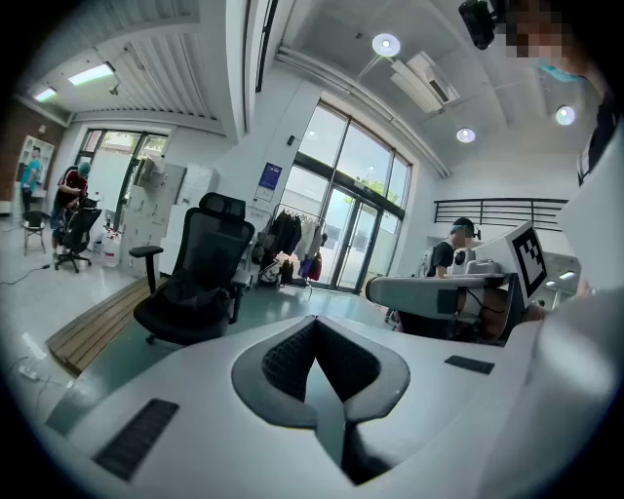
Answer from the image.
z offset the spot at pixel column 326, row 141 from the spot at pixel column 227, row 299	2.27 m
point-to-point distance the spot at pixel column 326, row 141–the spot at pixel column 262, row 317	3.74 m
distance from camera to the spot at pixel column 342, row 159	3.25 m
